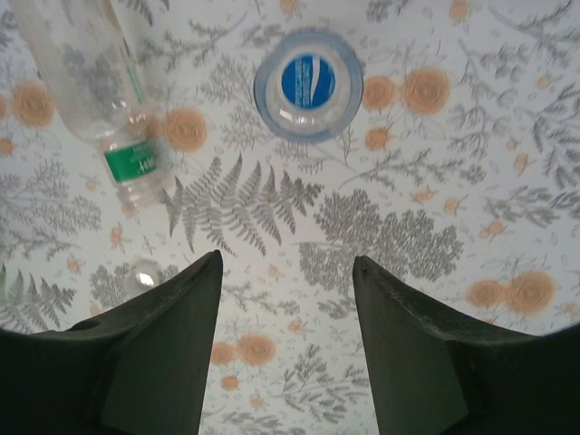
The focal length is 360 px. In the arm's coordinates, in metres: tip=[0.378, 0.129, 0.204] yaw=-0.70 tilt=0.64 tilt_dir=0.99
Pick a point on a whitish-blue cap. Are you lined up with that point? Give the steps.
Whitish-blue cap: pixel (309, 82)
Spot straight below the gripper: (308, 189)
Offset right in the picture ≈ 0.006 m
Offset up in the picture ≈ 0.077 m
Picture right, in the arm's axes = (cos(yaw), sin(yaw)) = (cos(-0.70), sin(-0.70)) = (0.765, -0.644)
Picture up, in the arm's axes = (-sin(yaw), cos(yaw)) = (0.644, 0.765)
Move = offset right · picture right + offset up · picture up = 0.006 · (0.765, -0.644) + 0.077 · (0.644, 0.765) = (0.054, 0.055) m
Goal = tip + move = (0.378, 0.129) + (0.054, 0.055) = (0.432, 0.184) m
Distance to move = √(0.054² + 0.055²) = 0.077 m
Lined up (within 0.02 m)? 0.077 ≥ 0.02, so no
